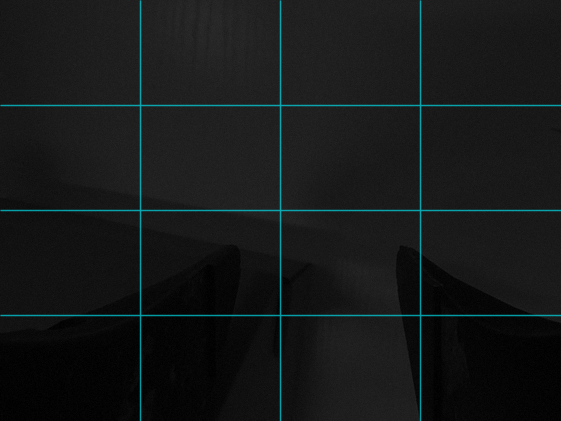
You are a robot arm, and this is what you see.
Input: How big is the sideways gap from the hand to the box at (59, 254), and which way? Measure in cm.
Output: 12.4 cm left to line up with the box at (59, 254).
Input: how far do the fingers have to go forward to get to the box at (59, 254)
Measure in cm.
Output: 1.6 cm more.
